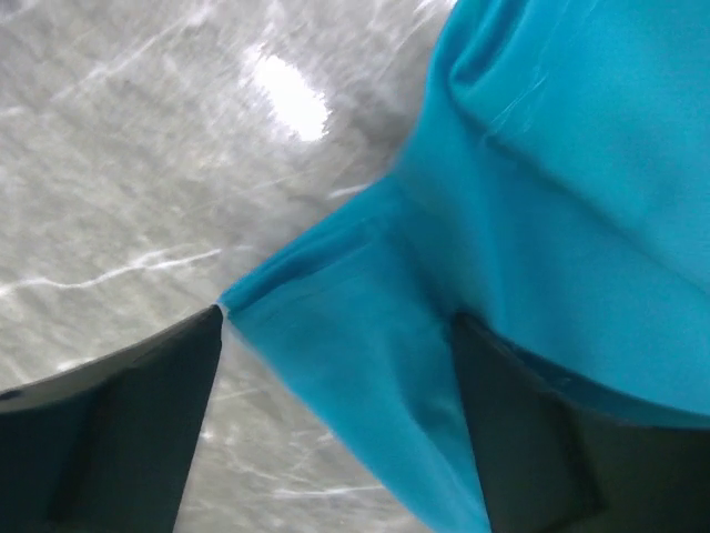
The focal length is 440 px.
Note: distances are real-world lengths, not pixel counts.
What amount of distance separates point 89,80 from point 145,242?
59mm

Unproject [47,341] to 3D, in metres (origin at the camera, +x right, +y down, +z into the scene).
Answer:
(-0.148, 0.035, 0.208)

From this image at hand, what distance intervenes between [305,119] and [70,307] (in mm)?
143

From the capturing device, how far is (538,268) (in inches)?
5.39

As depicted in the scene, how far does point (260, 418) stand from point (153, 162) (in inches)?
4.63

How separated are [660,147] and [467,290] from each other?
0.065 meters

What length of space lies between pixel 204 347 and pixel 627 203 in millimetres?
130

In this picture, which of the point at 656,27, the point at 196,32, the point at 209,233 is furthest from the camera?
the point at 209,233

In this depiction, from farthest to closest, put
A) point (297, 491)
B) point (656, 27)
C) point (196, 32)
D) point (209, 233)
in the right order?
point (297, 491) → point (209, 233) → point (196, 32) → point (656, 27)

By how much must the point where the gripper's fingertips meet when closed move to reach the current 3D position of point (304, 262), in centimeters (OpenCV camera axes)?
(-1.1, -2.0, 0.4)

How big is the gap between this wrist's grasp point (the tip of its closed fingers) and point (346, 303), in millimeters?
9

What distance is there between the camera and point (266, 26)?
0.126 metres

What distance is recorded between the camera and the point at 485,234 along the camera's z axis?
13.4cm

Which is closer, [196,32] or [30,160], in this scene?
[196,32]

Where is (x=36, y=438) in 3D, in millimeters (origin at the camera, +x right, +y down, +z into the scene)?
(-47, 25, 64)

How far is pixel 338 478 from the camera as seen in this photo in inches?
7.98

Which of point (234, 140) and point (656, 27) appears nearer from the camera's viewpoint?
point (656, 27)

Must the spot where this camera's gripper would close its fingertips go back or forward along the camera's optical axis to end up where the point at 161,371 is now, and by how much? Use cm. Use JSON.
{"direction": "back", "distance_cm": 4.6}

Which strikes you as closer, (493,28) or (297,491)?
(493,28)

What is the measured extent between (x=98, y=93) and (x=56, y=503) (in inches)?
5.16

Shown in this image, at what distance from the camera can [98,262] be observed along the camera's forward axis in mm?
179

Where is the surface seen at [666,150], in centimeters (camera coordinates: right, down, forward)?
(8.1, -3.1, 11.2)

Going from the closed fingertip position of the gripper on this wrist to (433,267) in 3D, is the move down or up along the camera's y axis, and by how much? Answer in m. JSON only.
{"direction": "up", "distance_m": 0.018}

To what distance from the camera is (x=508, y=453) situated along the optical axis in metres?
0.097

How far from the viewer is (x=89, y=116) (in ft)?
0.497

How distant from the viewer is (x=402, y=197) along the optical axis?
0.136 metres

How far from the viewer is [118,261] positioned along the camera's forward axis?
0.177m
